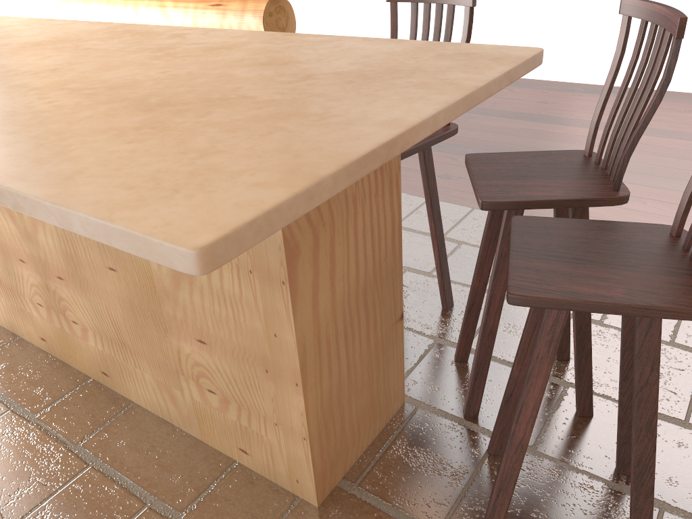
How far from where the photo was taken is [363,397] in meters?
1.93

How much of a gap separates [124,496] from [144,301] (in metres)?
0.64

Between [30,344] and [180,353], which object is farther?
[30,344]

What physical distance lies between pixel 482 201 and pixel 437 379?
89cm

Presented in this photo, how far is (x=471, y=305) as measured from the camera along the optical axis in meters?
2.24

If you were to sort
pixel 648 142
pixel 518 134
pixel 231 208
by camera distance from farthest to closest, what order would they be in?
pixel 518 134, pixel 648 142, pixel 231 208

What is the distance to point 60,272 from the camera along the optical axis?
2.17m

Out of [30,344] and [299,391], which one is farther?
[30,344]

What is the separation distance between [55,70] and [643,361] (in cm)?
168

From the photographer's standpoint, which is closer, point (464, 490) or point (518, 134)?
point (464, 490)

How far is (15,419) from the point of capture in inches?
89.4

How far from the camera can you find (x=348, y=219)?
1.59m

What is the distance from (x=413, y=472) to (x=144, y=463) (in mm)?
914

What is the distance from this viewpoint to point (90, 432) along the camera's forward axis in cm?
219

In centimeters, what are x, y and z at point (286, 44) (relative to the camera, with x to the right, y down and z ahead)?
(-18, -64, 178)

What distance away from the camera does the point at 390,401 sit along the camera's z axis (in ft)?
6.92

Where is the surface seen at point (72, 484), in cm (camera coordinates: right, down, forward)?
(-91, 75, 199)

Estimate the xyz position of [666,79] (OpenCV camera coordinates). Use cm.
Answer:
(80, -45, 150)

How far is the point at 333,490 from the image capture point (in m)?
1.90

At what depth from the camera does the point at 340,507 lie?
6.06 ft

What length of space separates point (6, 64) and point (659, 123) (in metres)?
4.57

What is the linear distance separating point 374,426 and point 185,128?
51.4 inches

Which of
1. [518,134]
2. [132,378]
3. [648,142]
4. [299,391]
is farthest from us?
[518,134]
